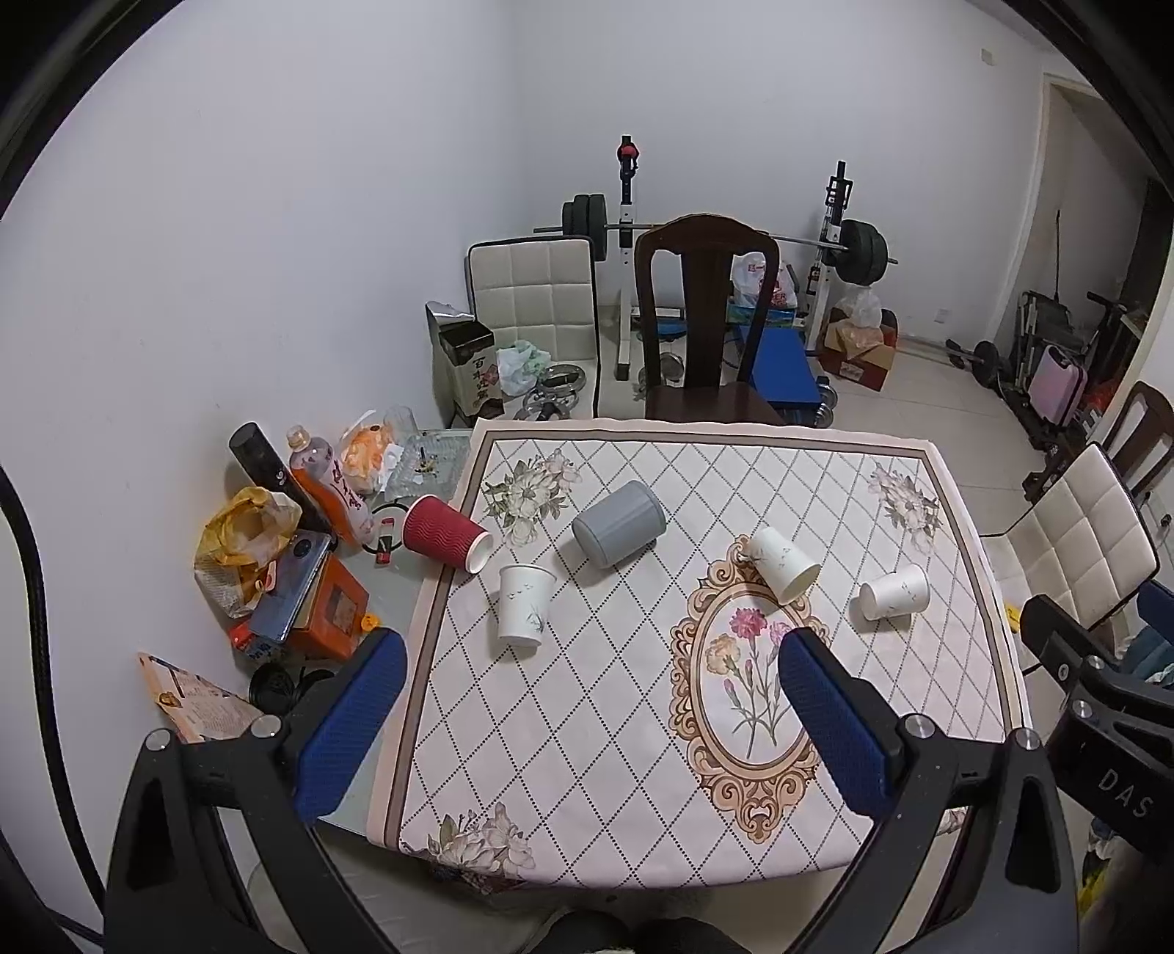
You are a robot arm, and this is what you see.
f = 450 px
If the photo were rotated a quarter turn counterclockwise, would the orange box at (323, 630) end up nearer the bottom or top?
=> Bottom.
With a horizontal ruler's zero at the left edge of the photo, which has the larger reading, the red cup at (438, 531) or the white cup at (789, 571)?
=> The white cup.
